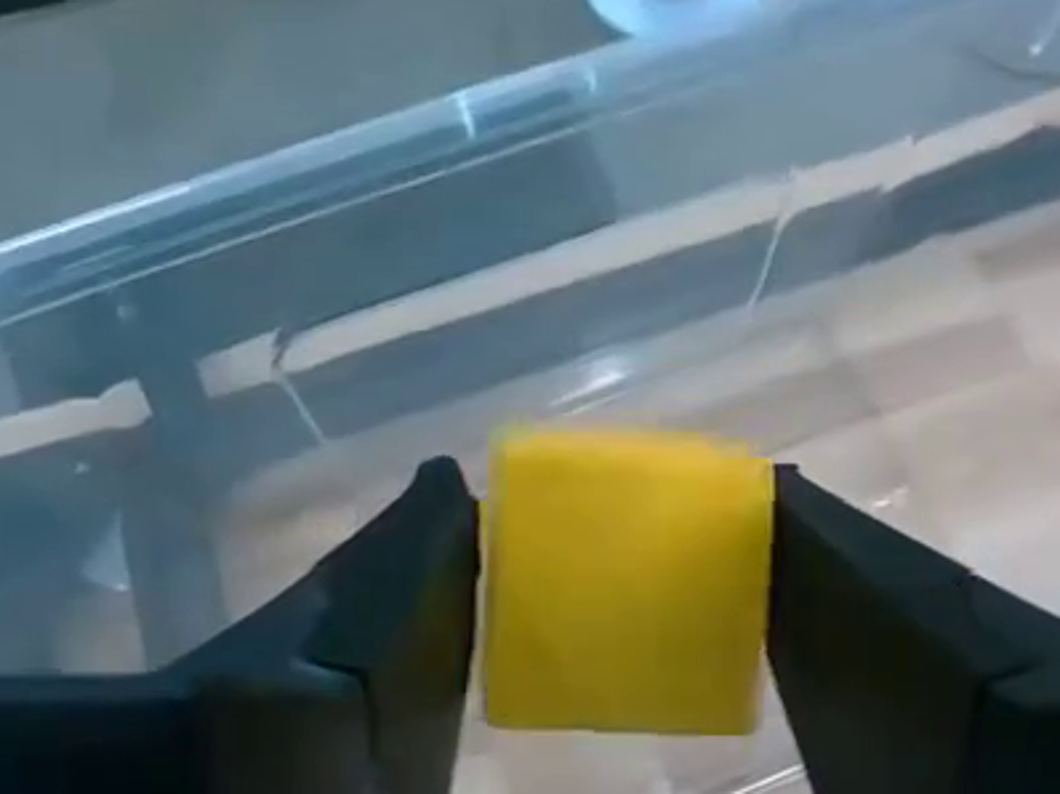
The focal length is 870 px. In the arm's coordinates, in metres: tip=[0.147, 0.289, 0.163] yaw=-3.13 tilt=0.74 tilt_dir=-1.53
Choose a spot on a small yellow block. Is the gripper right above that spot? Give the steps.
Small yellow block: pixel (629, 579)
Going straight down, the gripper lands at: (617, 499)
Offset right in the image ≈ 0.000 m
Offset up in the image ≈ -0.012 m
Image right, in the arm's axes = (cos(yaw), sin(yaw)) = (cos(-3.13), sin(-3.13)) = (-1.000, -0.012)
Image up, in the arm's axes = (-sin(yaw), cos(yaw)) = (0.012, -1.000)
Move = offset right · image right + offset up · image up = 0.000 · (-1.000, -0.012) + (-0.012) · (0.012, -1.000) = (0.000, 0.012) m
Target = tip + move = (0.147, 0.289) + (0.000, 0.012) = (0.147, 0.301) m
Length of the move = √(0.000² + 0.012²) = 0.012 m
Lined up (within 0.02 m)? 0.012 < 0.02, so yes
